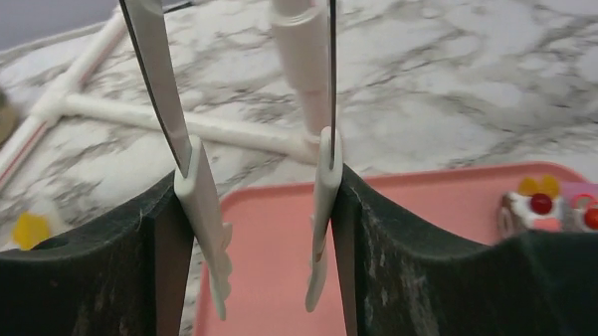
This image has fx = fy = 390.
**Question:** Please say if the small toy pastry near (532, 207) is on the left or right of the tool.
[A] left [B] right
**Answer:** B

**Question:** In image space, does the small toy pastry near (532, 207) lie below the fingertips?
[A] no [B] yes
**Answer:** B

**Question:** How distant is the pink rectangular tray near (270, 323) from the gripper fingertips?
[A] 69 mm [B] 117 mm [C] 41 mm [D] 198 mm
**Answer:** D

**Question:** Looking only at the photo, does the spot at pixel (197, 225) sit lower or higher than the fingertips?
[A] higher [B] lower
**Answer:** B

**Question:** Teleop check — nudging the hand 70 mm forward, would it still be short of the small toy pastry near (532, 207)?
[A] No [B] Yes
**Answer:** A

